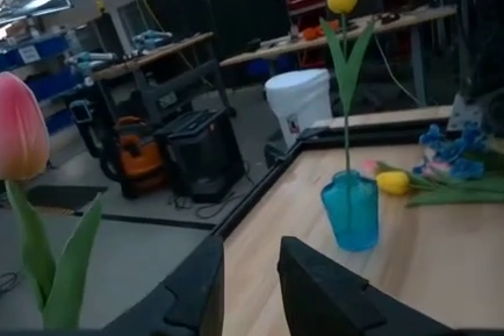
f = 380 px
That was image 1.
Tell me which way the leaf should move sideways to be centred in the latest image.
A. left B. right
B

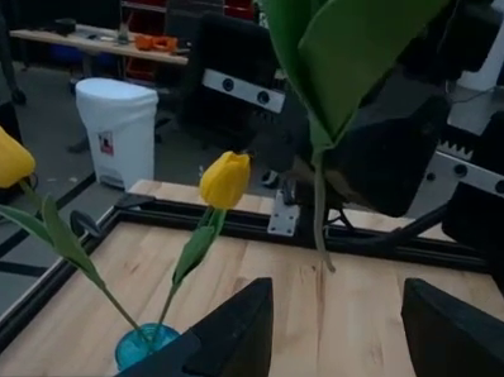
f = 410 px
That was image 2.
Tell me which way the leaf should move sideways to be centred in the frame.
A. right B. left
A

